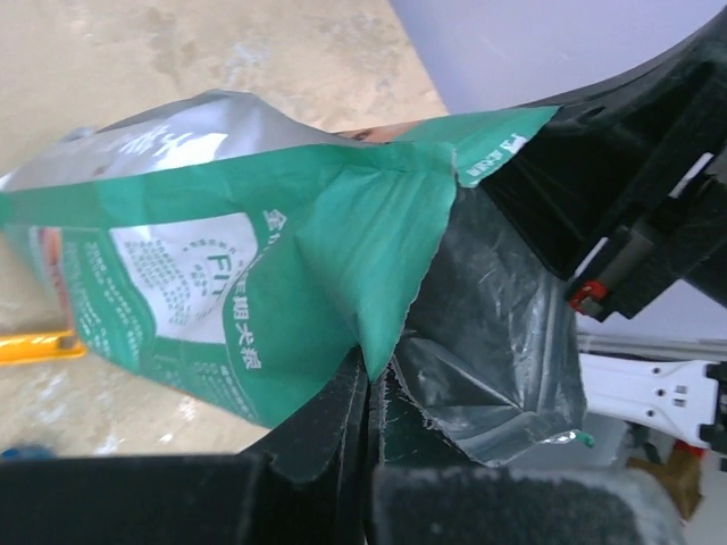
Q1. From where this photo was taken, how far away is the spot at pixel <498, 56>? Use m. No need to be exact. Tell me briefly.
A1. The spot at pixel <498, 56> lies at roughly 0.60 m from the camera.

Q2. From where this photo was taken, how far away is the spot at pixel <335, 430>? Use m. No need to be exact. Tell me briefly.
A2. The spot at pixel <335, 430> lies at roughly 0.09 m from the camera.

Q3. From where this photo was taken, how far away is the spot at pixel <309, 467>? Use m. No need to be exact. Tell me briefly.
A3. The spot at pixel <309, 467> lies at roughly 0.07 m from the camera.

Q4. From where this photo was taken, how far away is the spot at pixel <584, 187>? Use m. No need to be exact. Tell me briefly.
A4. The spot at pixel <584, 187> lies at roughly 0.15 m from the camera.

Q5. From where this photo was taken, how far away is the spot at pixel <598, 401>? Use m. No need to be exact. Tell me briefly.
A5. The spot at pixel <598, 401> lies at roughly 0.41 m from the camera.

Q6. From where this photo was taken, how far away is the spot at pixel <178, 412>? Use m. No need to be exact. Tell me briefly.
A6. The spot at pixel <178, 412> lies at roughly 0.46 m from the camera.

